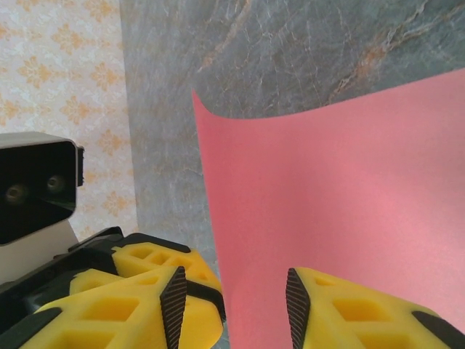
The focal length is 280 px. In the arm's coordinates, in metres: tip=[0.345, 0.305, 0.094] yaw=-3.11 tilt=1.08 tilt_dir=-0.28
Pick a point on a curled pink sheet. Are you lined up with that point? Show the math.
Curled pink sheet: at (346, 189)
Going straight down, the gripper lands at: (379, 234)
Offset right in the picture: about -0.019 m
Offset up in the picture: about 0.018 m
Picture right, in the arm's axes = (cos(yaw), sin(yaw)) = (cos(-3.11), sin(-3.11)) = (-1.000, -0.032)
Picture up, in the arm's axes = (-sin(yaw), cos(yaw)) = (0.032, -1.000)
Move = offset right * picture right + offset up * picture up = -0.019 * (-1.000, -0.032) + 0.018 * (0.032, -1.000) = (0.020, -0.017) m
New position = tip + move = (0.345, 0.305) + (0.020, -0.017) = (0.365, 0.288) m
Length of the move = sqrt(0.020^2 + (-0.017)^2) = 0.026 m
Lined up (within 0.02 m)? 0.026 >= 0.02, so no
